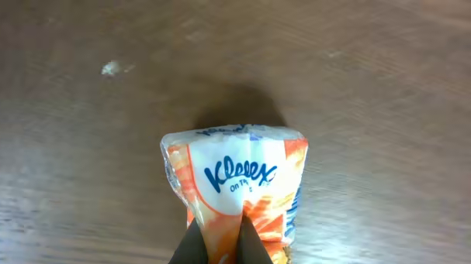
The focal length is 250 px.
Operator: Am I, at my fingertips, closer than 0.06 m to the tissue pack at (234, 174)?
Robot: Yes
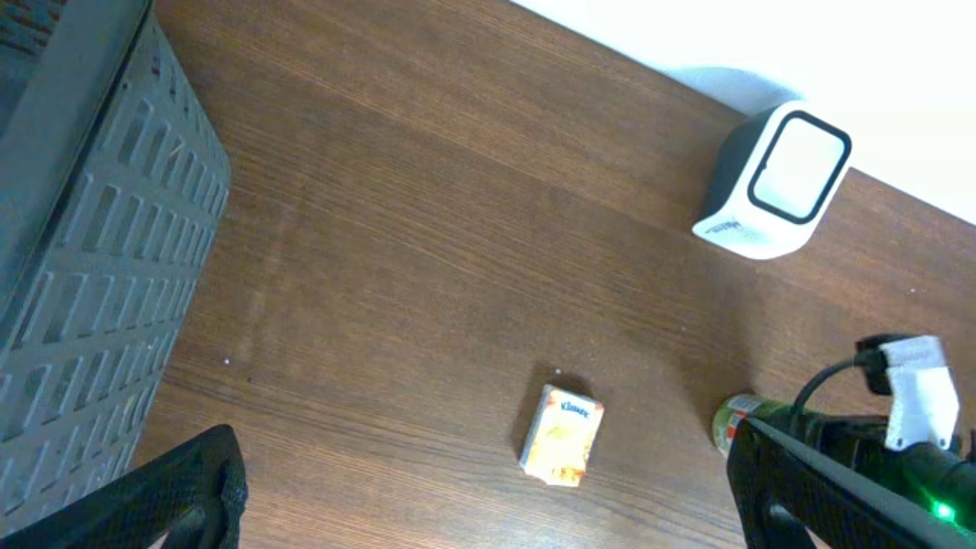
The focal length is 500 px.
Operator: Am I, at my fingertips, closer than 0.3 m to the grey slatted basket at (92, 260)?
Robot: Yes
